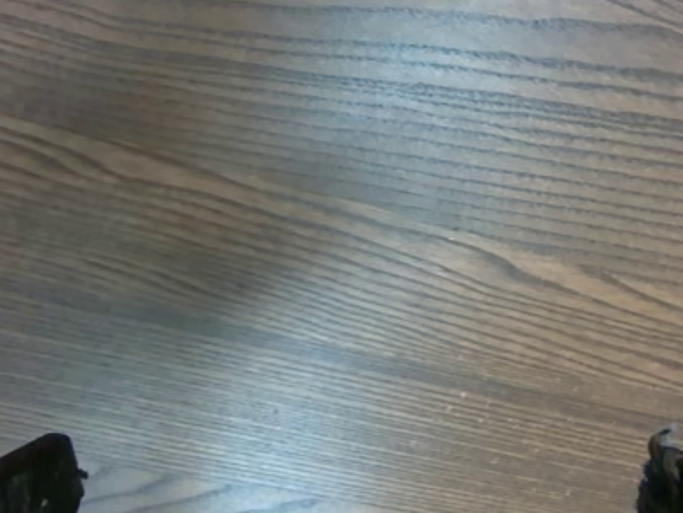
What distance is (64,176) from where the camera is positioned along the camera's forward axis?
25.9 cm

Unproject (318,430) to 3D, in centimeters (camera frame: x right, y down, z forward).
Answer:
(-1.2, 9.2, 30.5)

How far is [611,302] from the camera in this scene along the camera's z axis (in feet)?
0.989

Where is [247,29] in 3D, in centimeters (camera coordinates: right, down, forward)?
(-4.0, -9.7, 25.0)

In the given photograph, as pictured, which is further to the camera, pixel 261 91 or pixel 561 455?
pixel 561 455

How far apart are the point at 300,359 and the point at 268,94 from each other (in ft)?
0.423

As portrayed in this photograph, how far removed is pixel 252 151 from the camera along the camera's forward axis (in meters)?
0.264

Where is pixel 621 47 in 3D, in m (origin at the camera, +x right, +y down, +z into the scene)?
(0.132, -0.099, 0.266)

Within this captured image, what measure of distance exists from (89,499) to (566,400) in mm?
262

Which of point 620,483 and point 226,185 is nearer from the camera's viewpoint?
point 226,185

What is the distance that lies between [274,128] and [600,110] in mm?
156

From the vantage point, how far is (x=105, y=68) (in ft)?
0.817

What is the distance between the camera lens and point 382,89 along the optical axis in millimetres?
261

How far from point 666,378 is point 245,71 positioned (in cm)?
27.9

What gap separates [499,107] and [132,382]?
0.728 feet

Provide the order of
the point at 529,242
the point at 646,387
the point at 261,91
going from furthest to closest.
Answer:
the point at 646,387, the point at 529,242, the point at 261,91

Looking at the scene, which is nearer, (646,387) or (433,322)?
(433,322)

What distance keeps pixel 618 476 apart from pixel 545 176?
191 millimetres

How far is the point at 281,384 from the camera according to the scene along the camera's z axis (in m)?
0.296

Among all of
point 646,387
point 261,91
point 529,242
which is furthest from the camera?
point 646,387

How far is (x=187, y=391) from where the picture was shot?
0.292 meters

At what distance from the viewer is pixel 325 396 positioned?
0.300 meters

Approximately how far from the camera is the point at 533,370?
0.308 m
